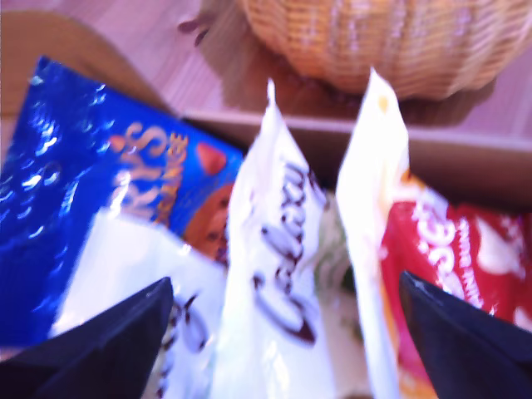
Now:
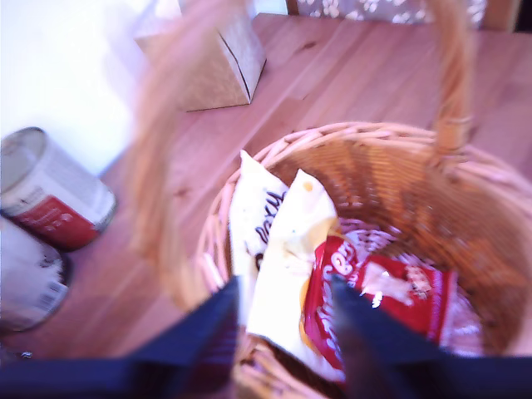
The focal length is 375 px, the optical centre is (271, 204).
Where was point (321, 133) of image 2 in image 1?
out of view
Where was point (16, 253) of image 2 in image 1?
out of view
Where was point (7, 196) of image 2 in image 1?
out of view
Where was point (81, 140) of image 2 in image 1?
out of view
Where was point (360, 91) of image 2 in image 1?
out of view
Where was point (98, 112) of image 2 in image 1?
out of view
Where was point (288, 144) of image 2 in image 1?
out of view
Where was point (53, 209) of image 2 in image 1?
out of view
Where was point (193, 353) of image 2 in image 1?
on the gripper
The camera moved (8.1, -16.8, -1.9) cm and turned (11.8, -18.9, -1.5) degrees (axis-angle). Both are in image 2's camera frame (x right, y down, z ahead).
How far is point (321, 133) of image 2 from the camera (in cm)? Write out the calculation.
Match in image 1: out of view, so can't triangulate
Estimated depth ≈ 27.1 cm
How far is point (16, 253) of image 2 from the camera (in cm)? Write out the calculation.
Match in image 1: out of view, so can't triangulate
Estimated depth ≈ 38.3 cm
